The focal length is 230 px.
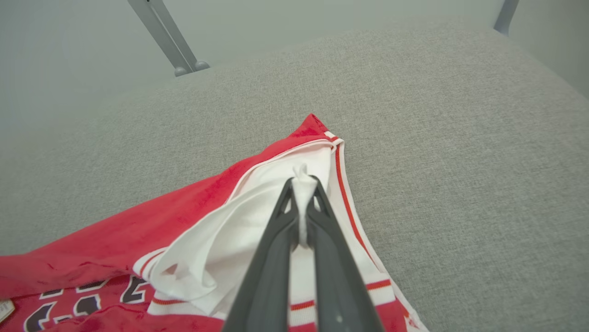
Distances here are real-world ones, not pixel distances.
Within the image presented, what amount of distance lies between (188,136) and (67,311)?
183 mm

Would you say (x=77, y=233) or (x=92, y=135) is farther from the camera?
(x=92, y=135)

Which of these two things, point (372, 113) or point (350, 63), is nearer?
point (372, 113)

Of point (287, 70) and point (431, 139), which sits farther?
point (287, 70)

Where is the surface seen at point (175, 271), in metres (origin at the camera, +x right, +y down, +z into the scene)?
(-0.067, 0.060, 0.128)

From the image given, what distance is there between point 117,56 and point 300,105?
68.0 centimetres

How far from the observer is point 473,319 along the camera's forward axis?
0.129 m

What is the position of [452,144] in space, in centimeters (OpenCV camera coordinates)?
(13.8, -1.8, 19.3)

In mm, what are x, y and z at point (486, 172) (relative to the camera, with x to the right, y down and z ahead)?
(153, 5, 174)

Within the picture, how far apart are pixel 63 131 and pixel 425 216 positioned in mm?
506

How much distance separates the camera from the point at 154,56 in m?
0.644

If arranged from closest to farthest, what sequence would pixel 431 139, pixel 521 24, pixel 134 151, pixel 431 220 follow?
pixel 431 220 → pixel 431 139 → pixel 134 151 → pixel 521 24

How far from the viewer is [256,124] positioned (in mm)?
249

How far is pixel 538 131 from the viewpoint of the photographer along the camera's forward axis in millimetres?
185

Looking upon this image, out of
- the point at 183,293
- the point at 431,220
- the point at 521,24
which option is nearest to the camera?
the point at 183,293

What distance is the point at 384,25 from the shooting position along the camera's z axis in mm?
329

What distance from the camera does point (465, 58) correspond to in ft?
0.838

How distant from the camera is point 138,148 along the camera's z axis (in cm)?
26.7

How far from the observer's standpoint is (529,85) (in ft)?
0.714

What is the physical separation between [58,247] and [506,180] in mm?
383

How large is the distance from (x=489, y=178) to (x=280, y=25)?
24.92 inches

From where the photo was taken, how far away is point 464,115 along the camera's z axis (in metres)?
0.207

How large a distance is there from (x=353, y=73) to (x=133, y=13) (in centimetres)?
61.8
